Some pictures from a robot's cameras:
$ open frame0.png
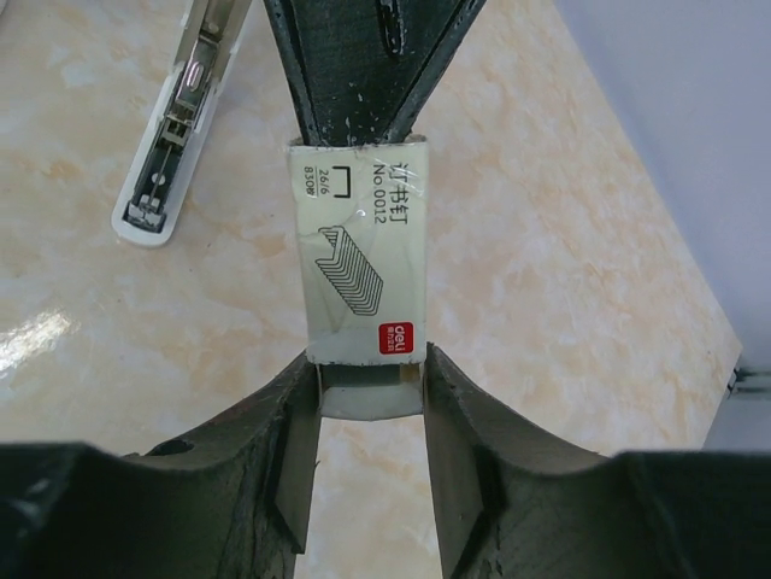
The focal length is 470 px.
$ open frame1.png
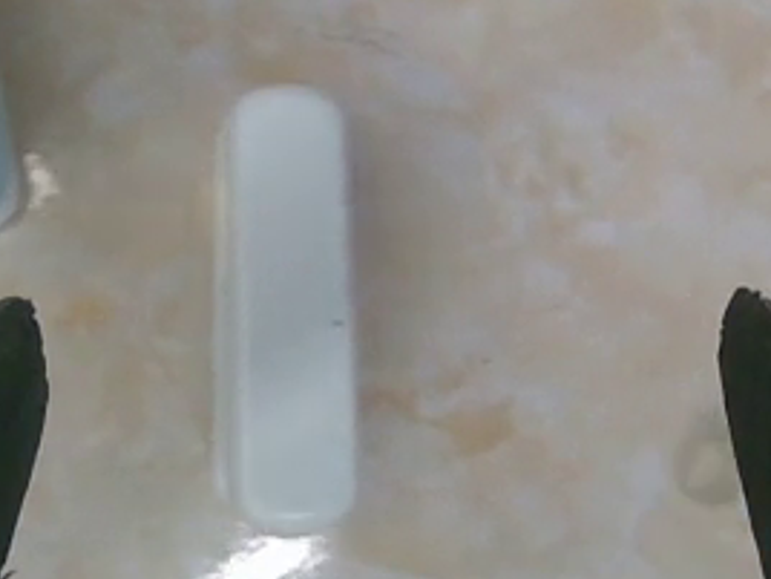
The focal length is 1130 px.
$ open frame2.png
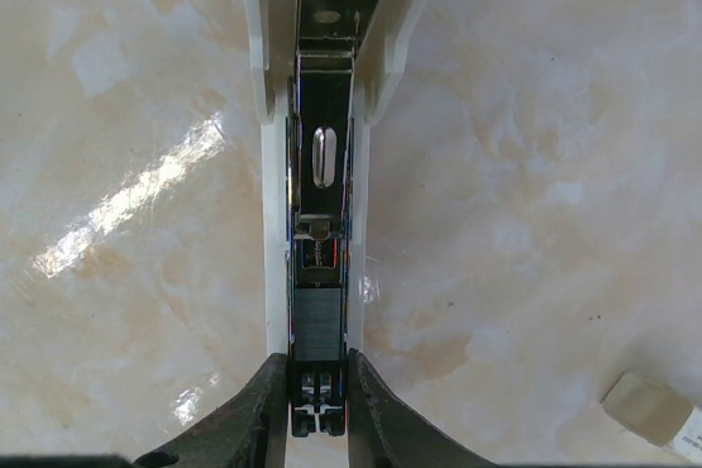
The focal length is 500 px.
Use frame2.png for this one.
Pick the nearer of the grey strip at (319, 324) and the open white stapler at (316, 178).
the open white stapler
